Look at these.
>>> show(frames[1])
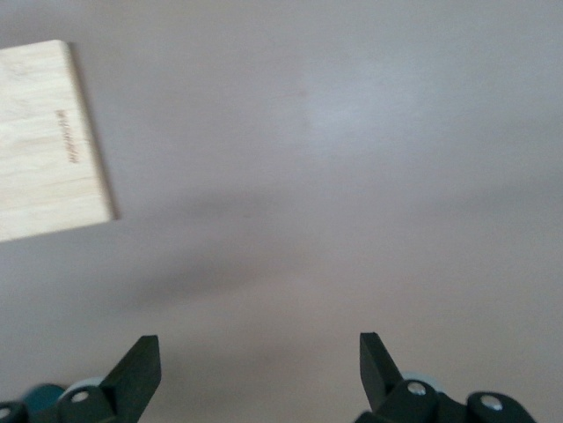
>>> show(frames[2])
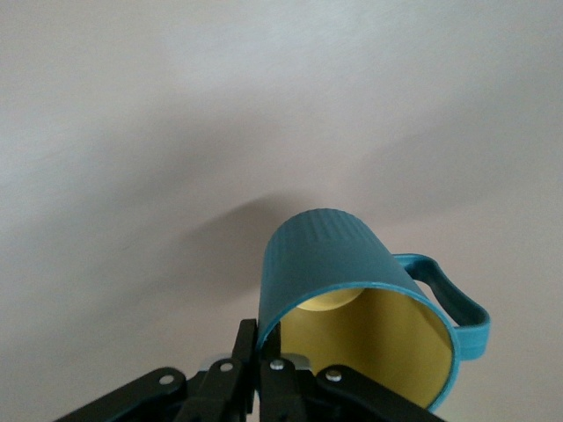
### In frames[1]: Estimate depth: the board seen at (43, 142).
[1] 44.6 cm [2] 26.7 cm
[1]

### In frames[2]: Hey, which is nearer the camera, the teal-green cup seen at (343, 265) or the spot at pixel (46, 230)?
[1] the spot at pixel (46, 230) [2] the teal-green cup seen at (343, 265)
[2]

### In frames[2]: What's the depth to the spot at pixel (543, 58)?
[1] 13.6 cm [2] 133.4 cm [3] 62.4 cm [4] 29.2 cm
[4]

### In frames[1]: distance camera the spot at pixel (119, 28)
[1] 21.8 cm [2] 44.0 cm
[2]

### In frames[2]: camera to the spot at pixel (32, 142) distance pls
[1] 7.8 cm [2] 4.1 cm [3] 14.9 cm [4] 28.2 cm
[4]

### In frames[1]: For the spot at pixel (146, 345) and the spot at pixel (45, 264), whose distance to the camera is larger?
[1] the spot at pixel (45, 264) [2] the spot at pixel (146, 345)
[1]

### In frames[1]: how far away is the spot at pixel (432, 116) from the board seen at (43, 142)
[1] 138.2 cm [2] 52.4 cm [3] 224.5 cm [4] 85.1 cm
[2]

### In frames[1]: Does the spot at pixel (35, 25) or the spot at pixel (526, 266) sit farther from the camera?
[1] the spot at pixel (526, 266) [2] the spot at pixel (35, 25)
[1]

